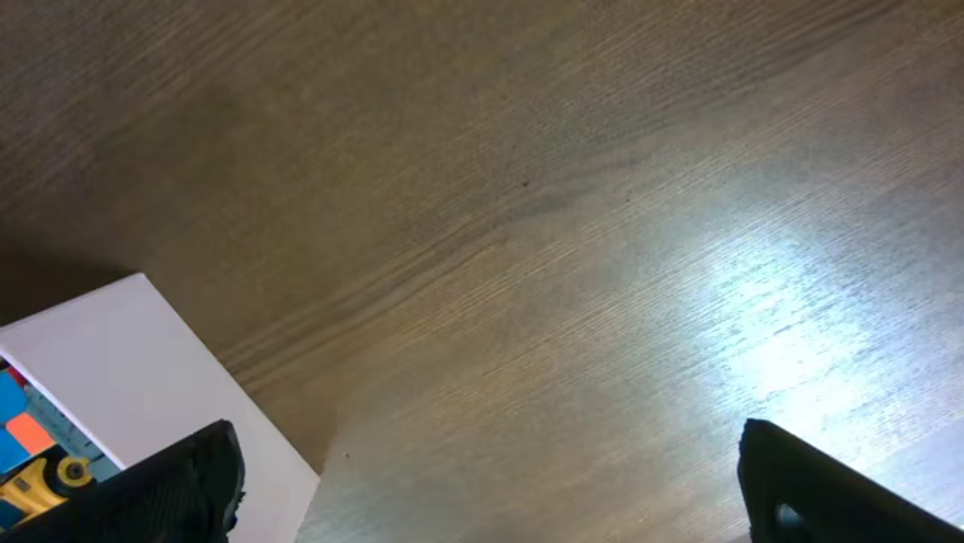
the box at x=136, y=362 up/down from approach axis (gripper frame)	0.092 m down.
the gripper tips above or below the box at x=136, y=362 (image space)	Below.
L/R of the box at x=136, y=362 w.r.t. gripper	Left.
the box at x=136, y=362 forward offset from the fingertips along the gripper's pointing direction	0.156 m.
